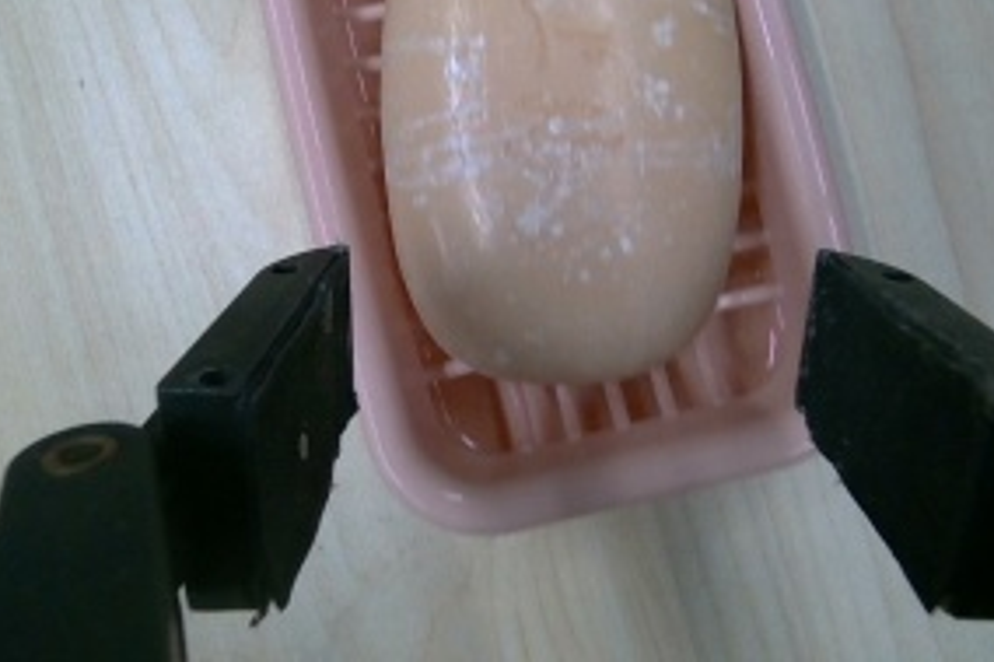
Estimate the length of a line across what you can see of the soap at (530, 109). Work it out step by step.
True size: about 5.4 cm
Edge pixels: (383, 134), (738, 75)
Size in the image = sqrt((738 - 383)^2 + (134 - 75)^2) = 360 px
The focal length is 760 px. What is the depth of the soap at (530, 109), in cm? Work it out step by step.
Depth = focal length * true size / size in the image = 760 * 5.4 / 360 = 11.4 cm
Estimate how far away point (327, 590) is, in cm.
15.7
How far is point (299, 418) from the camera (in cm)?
7.6
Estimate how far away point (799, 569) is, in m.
0.152
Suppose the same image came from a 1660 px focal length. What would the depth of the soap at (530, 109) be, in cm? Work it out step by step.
Depth = focal length * true size / size in the image = 1660 * 5.4 / 360 = 24.9 cm
